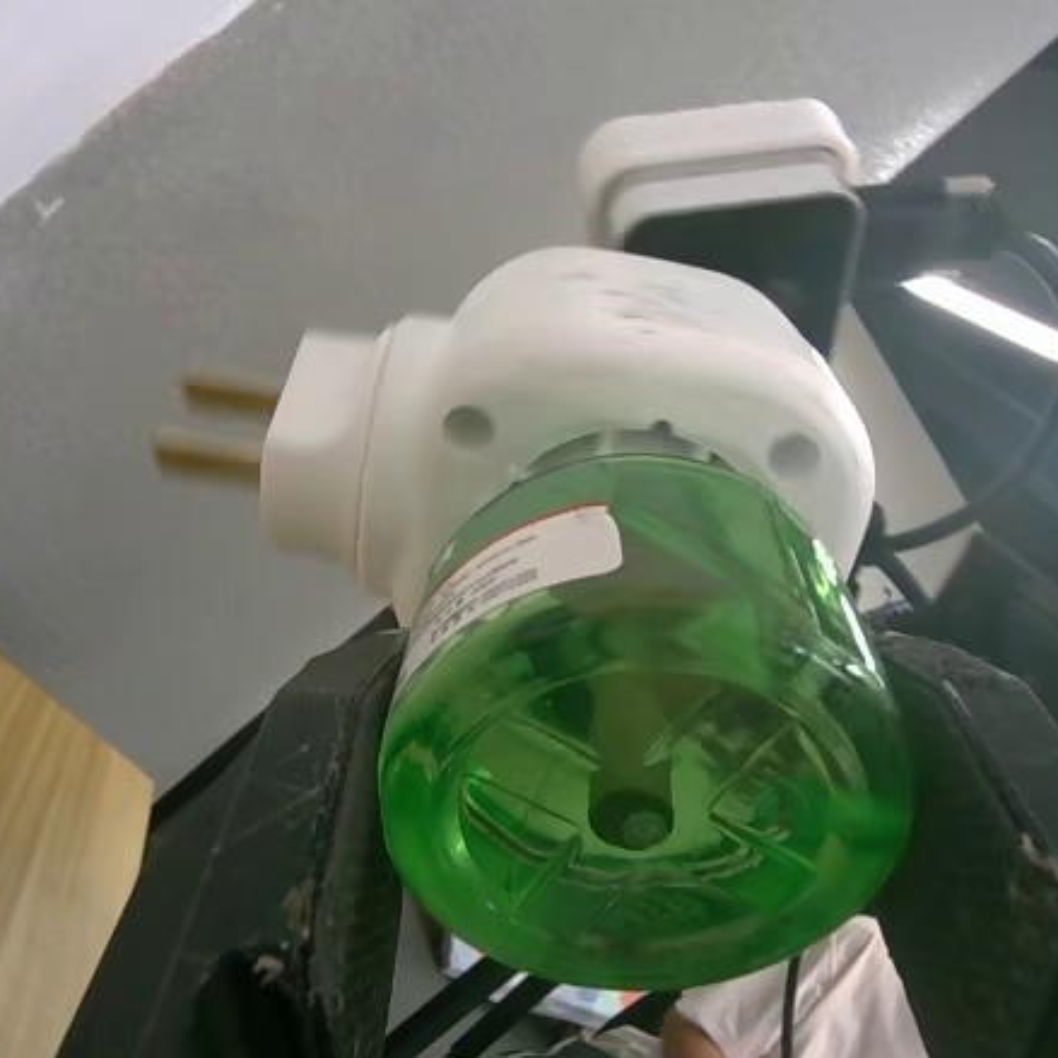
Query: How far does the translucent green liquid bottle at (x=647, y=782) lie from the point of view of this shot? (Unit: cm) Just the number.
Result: 7.7
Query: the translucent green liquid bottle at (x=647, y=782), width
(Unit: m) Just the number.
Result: 0.040
